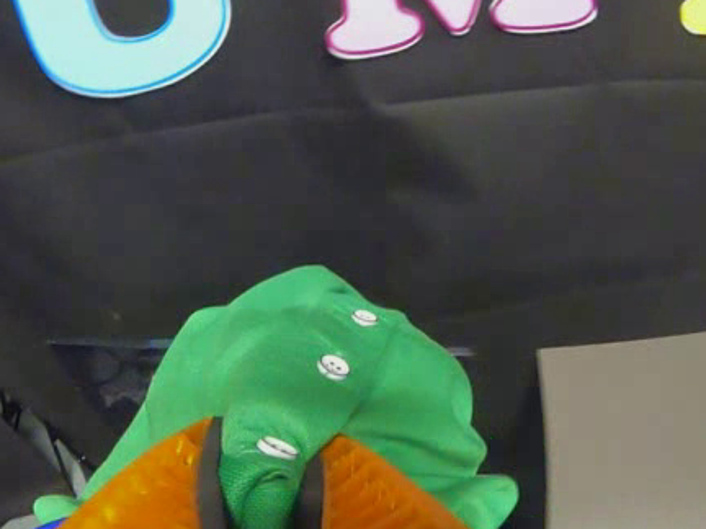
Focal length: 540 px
Is the spot at pixel x=527, y=201 at a shallower depth than the green shirt at pixel x=337, y=387? no
For this image, determine the depth of the spot at pixel x=4, y=92. roughly 23.5 inches
How far apart, point to point, are the spot at pixel x=527, y=201 and the green shirt at pixel x=337, y=387? roughly 25.6 inches
how far the spot at pixel x=546, y=319 from the spot at pixel x=136, y=511 roughly 34.2 inches
What distance separates the spot at pixel x=546, y=319 from the camera? roughly 34.4 inches
distance camera the spot at pixel x=661, y=395 roughly 12.0 inches
Which is the more distant of the spot at pixel x=272, y=98 and the spot at pixel x=538, y=262? the spot at pixel x=538, y=262
how far away is the spot at pixel x=538, y=262 from the spot at pixel x=661, y=395 roughly 20.0 inches
